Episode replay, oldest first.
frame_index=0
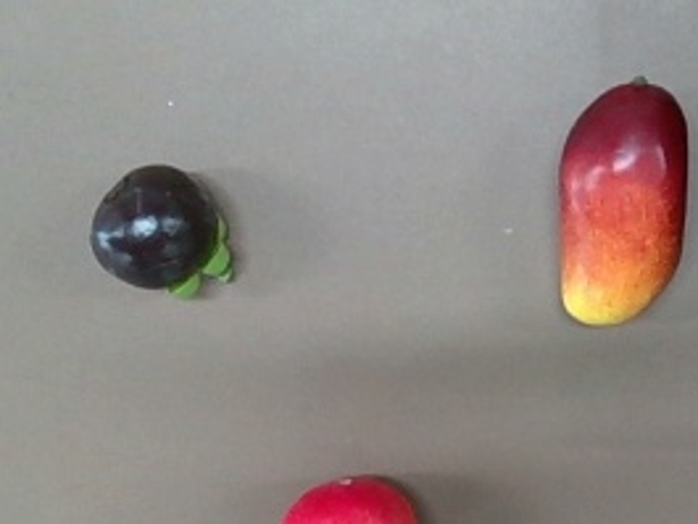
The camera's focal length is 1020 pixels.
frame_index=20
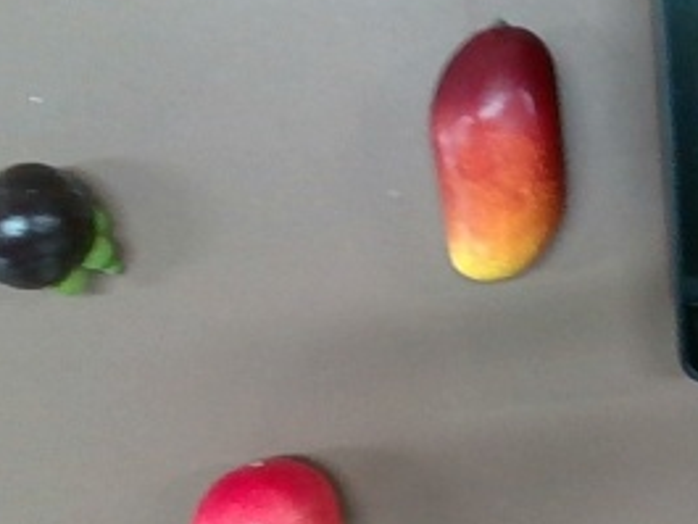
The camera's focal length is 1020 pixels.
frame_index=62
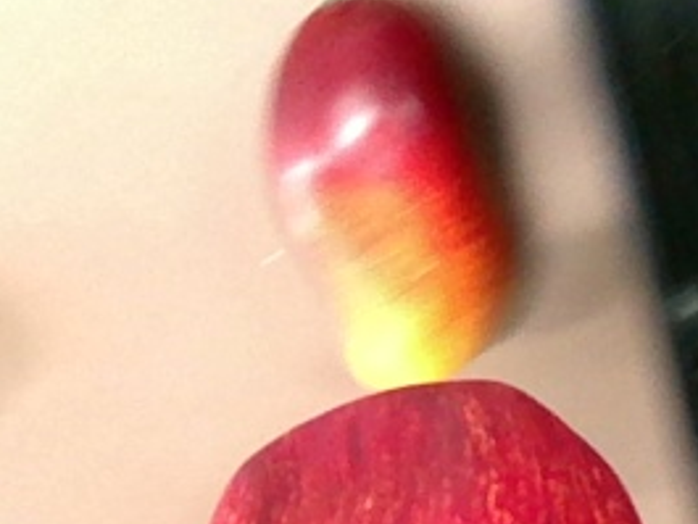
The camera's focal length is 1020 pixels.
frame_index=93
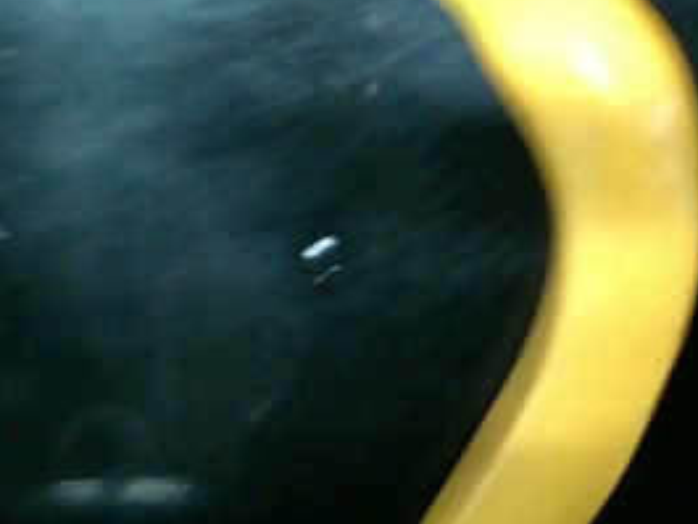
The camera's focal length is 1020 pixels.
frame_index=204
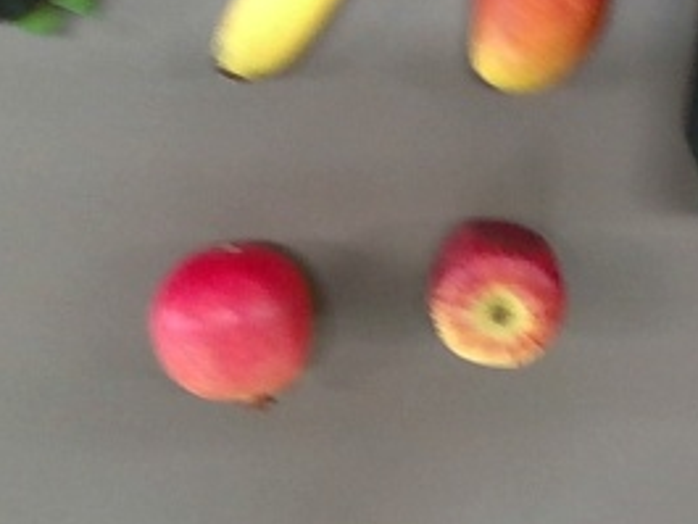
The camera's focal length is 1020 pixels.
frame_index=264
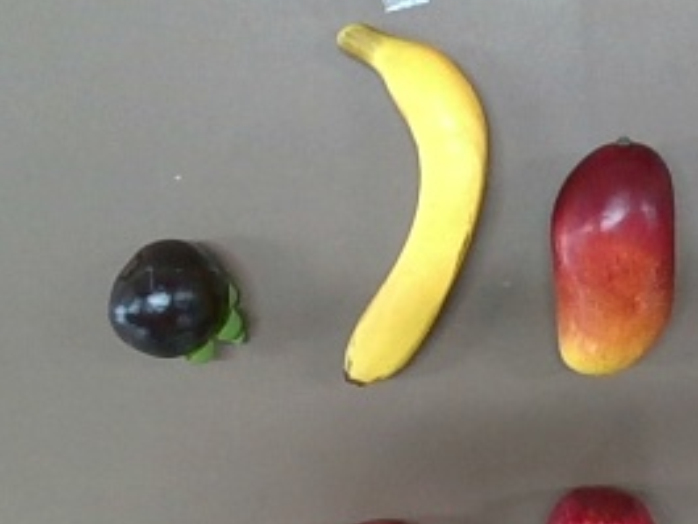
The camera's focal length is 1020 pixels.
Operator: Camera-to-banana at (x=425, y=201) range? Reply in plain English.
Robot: That's 53.0 centimetres.
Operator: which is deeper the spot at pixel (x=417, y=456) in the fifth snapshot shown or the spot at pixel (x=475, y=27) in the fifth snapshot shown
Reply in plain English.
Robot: My answer is the spot at pixel (x=417, y=456) in the fifth snapshot shown.
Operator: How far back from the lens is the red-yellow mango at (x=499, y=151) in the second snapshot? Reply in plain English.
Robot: The red-yellow mango at (x=499, y=151) in the second snapshot sits about 46.5 centimetres away.
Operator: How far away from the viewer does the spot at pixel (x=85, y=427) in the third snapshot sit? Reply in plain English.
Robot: That's 40.9 centimetres.
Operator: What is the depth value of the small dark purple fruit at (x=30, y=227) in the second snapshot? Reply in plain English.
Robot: It's about 51.8 centimetres away.
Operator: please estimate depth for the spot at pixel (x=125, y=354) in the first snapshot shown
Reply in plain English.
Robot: It's roughly 58.7 centimetres from the lens.
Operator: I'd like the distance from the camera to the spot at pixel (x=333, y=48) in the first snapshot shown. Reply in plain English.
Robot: About 54.1 centimetres from the camera.
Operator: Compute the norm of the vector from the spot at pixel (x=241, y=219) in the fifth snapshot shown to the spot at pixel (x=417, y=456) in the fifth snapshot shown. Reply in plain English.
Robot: Looks like 17.3 centimetres.
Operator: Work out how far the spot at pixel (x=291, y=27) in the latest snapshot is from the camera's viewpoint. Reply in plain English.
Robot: It's 55.7 centimetres away.
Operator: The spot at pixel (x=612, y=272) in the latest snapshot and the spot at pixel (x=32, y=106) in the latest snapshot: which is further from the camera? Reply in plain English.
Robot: The spot at pixel (x=32, y=106) in the latest snapshot, it's more distant.
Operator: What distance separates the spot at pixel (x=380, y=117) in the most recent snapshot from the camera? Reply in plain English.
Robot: 55.6 centimetres.
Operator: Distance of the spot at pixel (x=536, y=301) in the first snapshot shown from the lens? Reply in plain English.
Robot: 54.2 centimetres from the camera.
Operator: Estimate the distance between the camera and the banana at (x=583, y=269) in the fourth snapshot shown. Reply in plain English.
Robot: That's 22.7 centimetres.
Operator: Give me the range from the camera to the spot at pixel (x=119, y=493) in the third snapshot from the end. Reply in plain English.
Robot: I'd say 29.2 centimetres.
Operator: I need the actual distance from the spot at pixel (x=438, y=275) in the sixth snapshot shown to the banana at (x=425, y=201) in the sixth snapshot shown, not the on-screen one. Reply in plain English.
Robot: Best guess: 3.9 centimetres.
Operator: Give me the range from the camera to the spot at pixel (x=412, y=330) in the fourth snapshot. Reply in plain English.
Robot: The camera is 27.3 centimetres from the spot at pixel (x=412, y=330) in the fourth snapshot.
